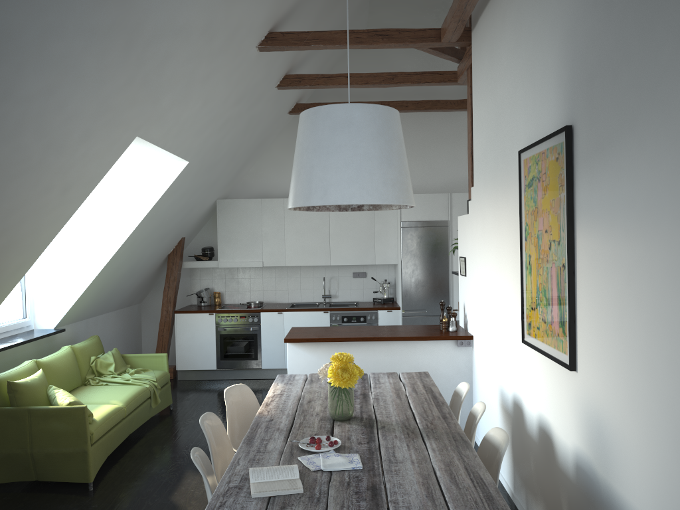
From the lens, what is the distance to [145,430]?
5629mm

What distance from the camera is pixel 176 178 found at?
5840 millimetres

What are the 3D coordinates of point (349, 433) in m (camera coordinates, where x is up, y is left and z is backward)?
(-0.92, -0.05, -3.02)

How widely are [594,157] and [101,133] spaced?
3.03 metres

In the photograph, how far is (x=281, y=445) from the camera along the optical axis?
288 centimetres

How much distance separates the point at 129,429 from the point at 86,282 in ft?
5.18

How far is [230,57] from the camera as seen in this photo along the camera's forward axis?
4858mm

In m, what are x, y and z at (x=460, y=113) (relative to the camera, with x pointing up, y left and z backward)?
(1.97, -1.68, -8.23)

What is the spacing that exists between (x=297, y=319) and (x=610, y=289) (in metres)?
5.44

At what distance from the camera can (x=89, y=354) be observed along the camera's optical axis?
585 centimetres

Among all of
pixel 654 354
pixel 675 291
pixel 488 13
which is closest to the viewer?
pixel 675 291

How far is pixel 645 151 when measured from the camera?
2.14 meters

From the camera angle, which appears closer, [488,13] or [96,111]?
[96,111]

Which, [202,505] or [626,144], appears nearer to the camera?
[626,144]

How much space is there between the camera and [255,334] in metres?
7.60

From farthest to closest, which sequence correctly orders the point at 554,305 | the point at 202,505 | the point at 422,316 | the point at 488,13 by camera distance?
the point at 422,316 → the point at 488,13 → the point at 202,505 → the point at 554,305

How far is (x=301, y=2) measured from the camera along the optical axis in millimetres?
5359

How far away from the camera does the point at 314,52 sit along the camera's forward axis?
22.5 feet

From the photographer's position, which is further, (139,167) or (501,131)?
(139,167)

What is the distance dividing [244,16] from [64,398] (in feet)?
10.5

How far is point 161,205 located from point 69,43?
317 centimetres

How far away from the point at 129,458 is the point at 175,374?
3.00m

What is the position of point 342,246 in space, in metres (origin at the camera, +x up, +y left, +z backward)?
(0.11, -0.03, -7.83)
